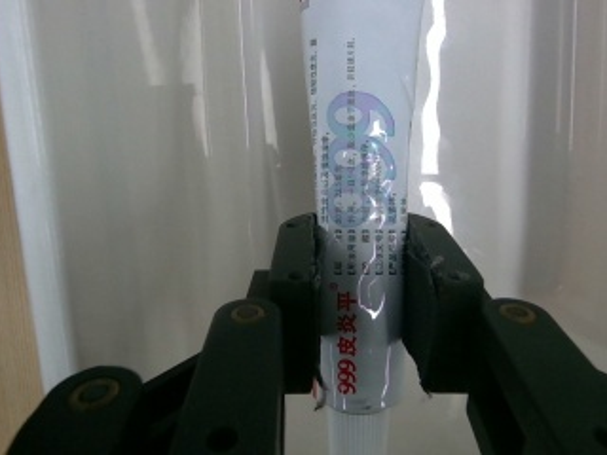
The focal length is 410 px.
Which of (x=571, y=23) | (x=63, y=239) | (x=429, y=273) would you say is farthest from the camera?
(x=63, y=239)

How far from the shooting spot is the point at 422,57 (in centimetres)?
18.5

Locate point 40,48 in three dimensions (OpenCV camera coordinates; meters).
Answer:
(-0.123, -0.084, 0.198)

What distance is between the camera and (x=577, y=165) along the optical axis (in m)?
0.185

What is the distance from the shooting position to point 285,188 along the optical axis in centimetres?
19.8

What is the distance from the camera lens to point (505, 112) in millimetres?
185

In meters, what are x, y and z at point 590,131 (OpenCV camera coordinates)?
(0.133, -0.044, 0.183)

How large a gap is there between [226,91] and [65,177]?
0.295 feet

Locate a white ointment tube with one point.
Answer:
(361, 171)

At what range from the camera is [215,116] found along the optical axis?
19.6cm

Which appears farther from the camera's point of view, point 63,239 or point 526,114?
point 63,239

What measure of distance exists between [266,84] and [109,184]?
91 millimetres

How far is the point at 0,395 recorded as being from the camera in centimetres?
22.5

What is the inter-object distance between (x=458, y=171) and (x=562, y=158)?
1.92 inches

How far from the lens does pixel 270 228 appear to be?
0.201 metres

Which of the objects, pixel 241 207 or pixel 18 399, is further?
pixel 18 399

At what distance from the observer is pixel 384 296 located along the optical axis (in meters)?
0.090

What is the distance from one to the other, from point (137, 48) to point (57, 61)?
0.039 m
